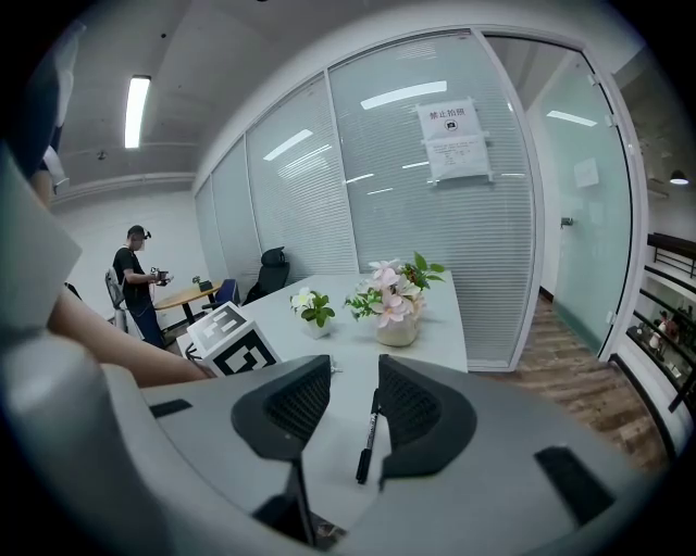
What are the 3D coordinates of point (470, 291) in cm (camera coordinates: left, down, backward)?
(-69.7, 9.6, -84.8)

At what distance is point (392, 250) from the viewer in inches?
39.14

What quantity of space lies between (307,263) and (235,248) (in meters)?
1.300

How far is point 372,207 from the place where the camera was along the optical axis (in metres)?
0.974

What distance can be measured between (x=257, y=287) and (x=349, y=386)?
1335mm

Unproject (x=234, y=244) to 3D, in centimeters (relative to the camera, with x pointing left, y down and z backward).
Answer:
(154.6, -40.1, -186.6)

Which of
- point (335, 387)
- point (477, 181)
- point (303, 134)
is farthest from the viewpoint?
point (303, 134)

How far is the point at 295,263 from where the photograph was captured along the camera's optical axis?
1.400 m

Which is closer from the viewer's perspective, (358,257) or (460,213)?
(460,213)

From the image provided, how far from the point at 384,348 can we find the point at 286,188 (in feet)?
4.580

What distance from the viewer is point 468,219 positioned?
755mm

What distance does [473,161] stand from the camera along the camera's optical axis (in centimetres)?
63.5

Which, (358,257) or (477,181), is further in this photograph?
(358,257)

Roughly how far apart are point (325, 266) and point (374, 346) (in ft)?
3.085

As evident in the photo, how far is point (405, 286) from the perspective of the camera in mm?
311

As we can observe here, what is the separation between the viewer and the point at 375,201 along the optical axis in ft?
3.128

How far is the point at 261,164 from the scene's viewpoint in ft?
4.246
